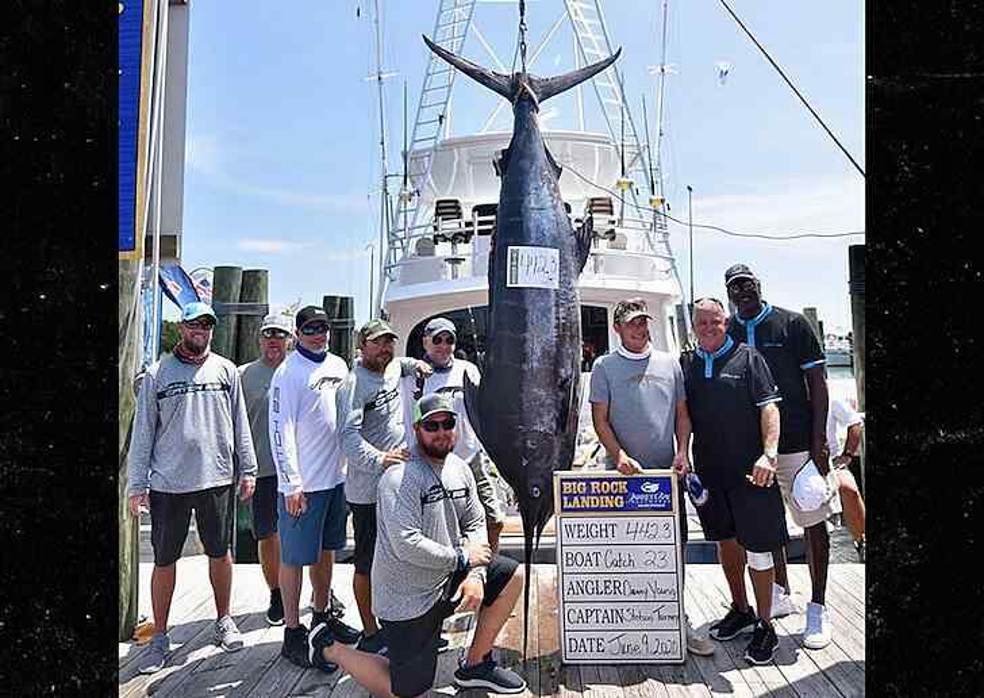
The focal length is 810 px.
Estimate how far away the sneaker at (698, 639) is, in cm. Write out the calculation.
Opposite edges: (684, 623), (714, 653)
True span across the view: about 15.3 cm
Span in the image = sqrt((714 - 684)^2 + (653 - 623)^2) = 42 px
Distance = focal length * true span / span in the image = 810 * 15.3 / 42 = 295.1 cm
